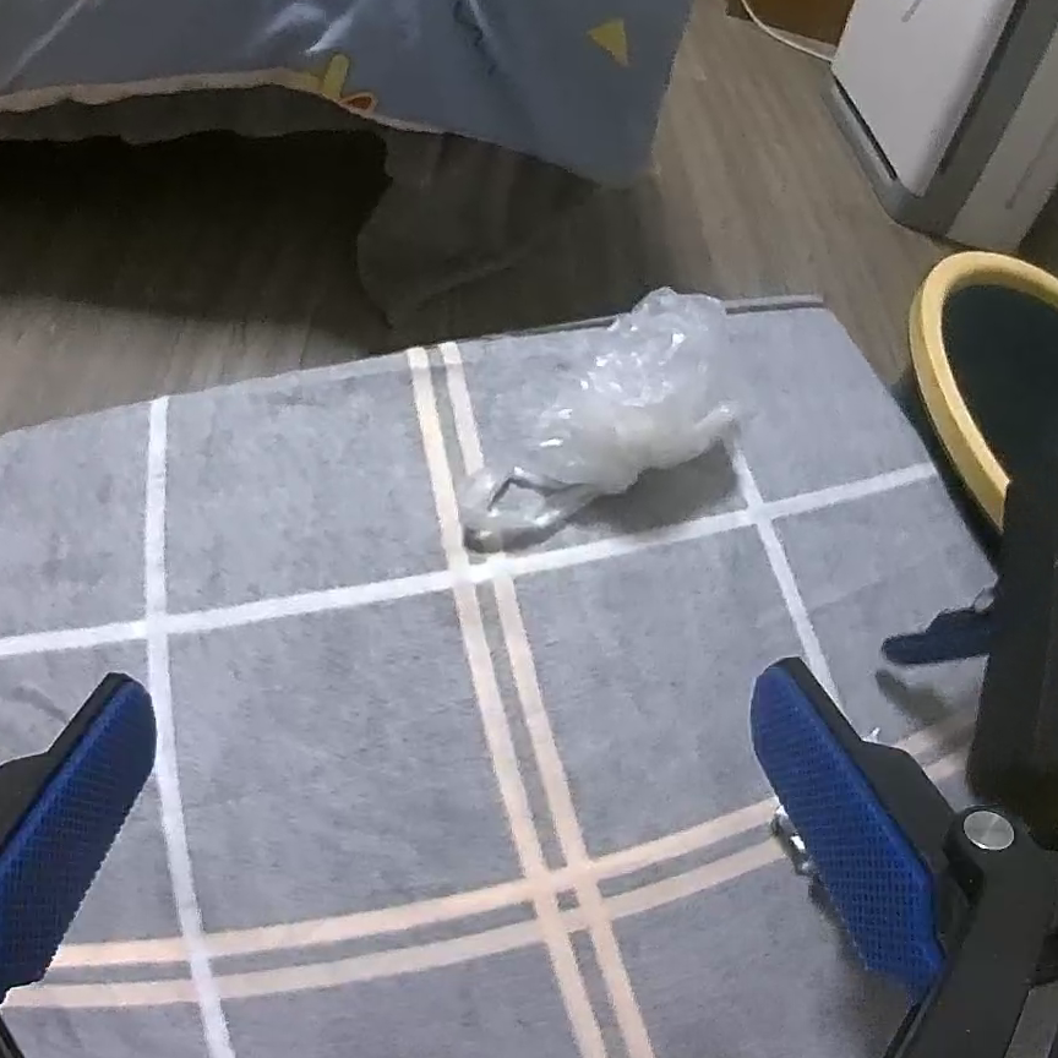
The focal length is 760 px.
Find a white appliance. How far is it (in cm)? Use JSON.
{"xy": [1003, 4], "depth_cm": 56.3}
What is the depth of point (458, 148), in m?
0.564
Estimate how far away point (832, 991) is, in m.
0.194
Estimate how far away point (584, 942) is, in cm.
20.9
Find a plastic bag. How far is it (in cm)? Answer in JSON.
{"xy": [649, 402], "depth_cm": 27.8}
